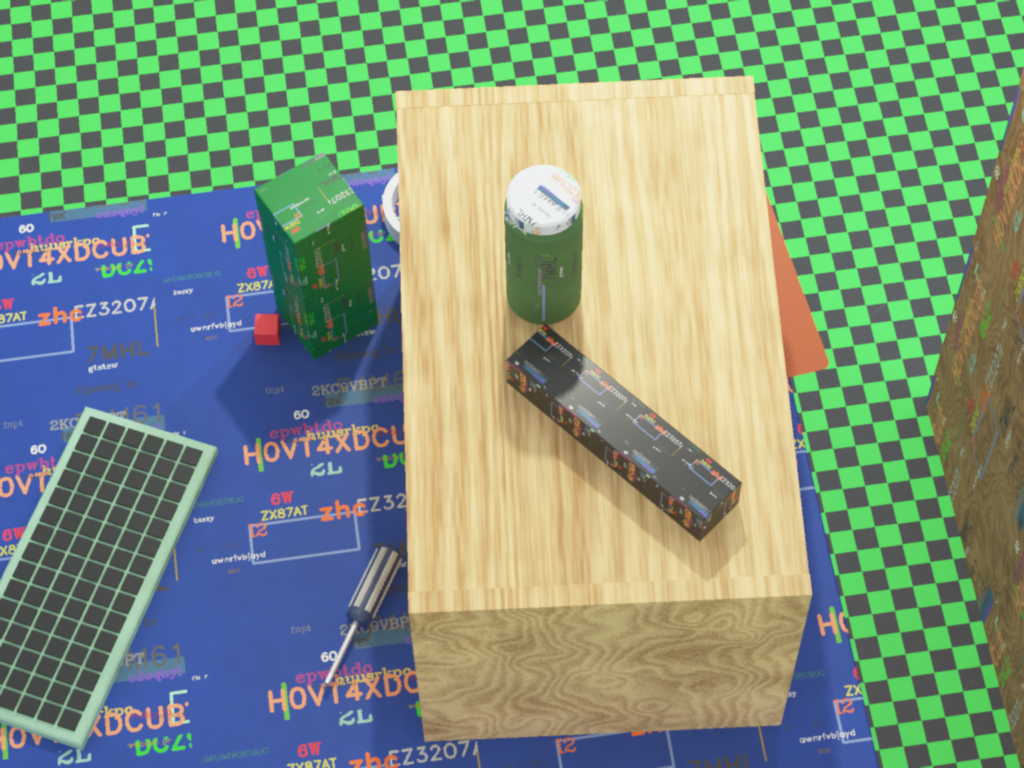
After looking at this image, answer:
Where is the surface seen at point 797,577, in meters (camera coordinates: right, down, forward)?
(0.216, 0.146, 1.803)

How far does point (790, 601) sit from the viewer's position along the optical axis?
1805mm

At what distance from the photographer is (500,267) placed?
1940 mm

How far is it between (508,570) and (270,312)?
0.53 meters

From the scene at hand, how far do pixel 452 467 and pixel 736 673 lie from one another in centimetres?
29.3

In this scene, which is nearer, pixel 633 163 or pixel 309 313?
pixel 633 163

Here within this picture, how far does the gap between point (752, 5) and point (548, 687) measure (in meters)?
1.54

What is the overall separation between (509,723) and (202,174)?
1315mm

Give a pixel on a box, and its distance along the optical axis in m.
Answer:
(318, 254), 2.074 m

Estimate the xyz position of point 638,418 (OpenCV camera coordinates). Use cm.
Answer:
(9.7, 2.6, 182.9)

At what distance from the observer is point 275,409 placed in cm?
219.0

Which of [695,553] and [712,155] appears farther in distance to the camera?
[712,155]

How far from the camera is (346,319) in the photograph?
2.19m

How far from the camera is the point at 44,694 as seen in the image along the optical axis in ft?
6.70

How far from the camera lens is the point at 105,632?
206.7cm

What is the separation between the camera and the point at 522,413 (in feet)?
6.15

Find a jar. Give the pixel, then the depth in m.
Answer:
(543, 244), 1.801 m

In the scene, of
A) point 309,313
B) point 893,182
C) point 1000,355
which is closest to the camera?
point 309,313

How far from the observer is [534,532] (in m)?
1.82
